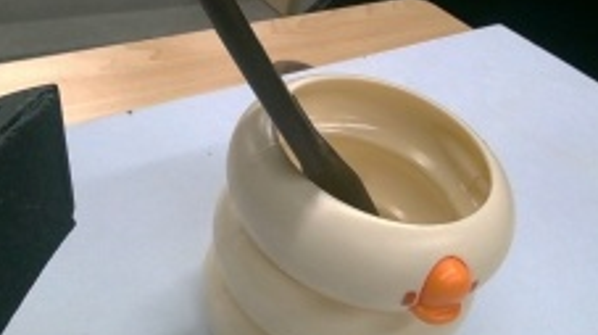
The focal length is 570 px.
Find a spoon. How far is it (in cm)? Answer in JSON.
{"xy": [325, 170], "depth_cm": 16.9}
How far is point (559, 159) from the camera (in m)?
0.392
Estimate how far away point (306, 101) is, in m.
0.220
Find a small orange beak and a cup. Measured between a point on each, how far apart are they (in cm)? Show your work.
Small orange beak: at (446, 286), depth ≈ 16.3 cm
Cup: at (341, 286), depth ≈ 16.9 cm
Difference across the image ≈ 3.0 cm
Depth difference = 16.9 - 16.3 = 0.6 cm
Straight-line distance = √(difference across the image² + depth difference²) = √(3.0² + 0.6²) = 3.1 cm
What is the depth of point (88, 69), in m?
0.395
